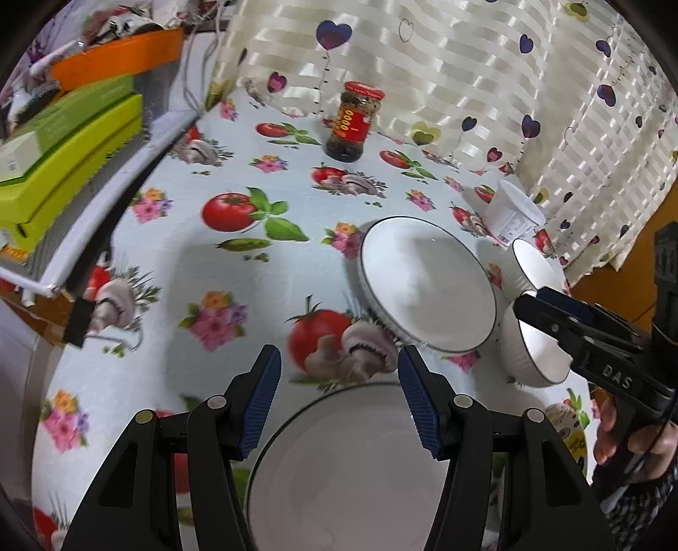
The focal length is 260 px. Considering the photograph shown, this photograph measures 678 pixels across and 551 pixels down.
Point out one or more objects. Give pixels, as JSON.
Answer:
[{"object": "wide plate", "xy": [348, 471]}]

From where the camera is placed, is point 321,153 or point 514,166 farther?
point 514,166

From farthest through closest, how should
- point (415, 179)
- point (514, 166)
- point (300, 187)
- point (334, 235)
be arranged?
point (514, 166) > point (415, 179) > point (300, 187) > point (334, 235)

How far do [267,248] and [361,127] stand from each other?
256mm

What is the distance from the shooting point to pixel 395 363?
0.743ft

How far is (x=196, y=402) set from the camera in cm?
16.3

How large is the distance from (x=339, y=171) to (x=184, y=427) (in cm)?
39.4

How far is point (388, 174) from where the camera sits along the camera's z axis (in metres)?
0.425

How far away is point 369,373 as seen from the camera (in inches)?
8.46

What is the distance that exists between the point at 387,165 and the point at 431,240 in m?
0.216

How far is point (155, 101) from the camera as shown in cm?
34.7

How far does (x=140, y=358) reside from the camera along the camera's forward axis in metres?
0.163

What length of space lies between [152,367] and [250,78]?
540 mm

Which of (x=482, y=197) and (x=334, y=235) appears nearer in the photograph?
(x=334, y=235)

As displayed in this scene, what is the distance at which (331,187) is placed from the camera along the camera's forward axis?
351 millimetres

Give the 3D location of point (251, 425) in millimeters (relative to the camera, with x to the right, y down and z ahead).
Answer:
(-29, 47, 75)

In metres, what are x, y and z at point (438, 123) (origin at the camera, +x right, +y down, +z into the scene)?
(0.231, -0.367, 0.479)

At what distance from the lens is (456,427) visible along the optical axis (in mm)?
67
